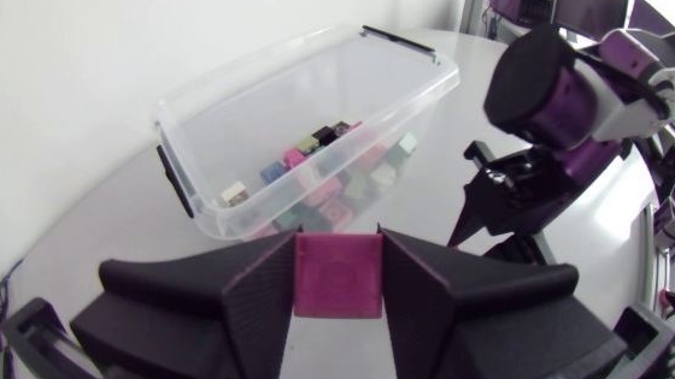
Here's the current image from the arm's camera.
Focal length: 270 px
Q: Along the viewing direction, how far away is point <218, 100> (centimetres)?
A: About 26.8 centimetres
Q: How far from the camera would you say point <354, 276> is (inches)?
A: About 3.7 inches
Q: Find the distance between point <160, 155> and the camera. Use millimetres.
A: About 203 millimetres
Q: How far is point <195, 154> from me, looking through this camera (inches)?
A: About 11.0 inches
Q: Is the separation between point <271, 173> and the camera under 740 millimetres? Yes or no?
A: Yes
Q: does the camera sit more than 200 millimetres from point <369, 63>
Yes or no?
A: Yes
